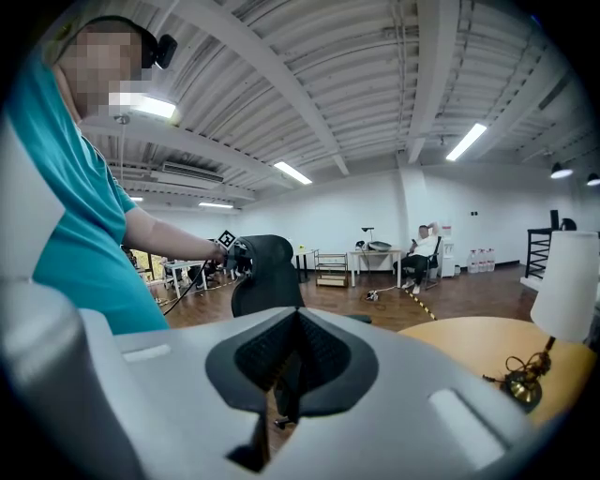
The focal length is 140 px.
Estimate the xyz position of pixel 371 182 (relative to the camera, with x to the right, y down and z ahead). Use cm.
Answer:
(190.3, -129.6, 309.2)

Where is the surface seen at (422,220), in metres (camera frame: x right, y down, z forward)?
(2.743, -0.321, 2.426)

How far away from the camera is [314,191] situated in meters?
3.772

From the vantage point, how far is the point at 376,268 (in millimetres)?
2986

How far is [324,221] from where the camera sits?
3.628 metres

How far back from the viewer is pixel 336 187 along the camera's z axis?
137.91 inches

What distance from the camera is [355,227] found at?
10.729ft

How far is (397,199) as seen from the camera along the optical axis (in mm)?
2791

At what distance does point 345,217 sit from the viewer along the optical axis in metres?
3.391

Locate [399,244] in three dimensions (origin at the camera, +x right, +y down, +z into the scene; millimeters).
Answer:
(2389, 187, 2770)

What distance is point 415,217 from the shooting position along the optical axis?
8.202ft

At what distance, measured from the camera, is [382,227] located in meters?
2.960
